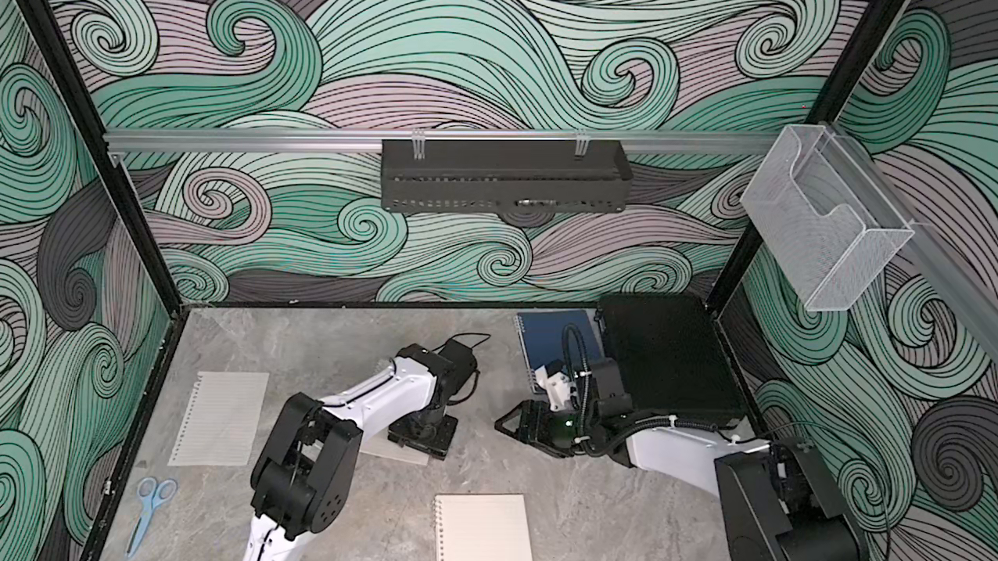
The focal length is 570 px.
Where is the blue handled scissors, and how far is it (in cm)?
(153, 493), 94.4 cm
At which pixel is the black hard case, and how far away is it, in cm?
(719, 390), 56.8 cm
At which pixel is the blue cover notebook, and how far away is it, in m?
(554, 336), 1.179 m
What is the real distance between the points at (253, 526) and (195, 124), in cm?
70.6
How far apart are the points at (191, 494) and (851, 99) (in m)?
1.233
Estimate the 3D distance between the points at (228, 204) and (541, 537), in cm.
83.0
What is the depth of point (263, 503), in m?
0.614
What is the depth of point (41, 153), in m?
0.849
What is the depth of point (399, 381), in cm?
70.5
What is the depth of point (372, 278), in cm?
121.8
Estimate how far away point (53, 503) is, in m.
0.878
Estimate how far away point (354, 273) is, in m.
1.220
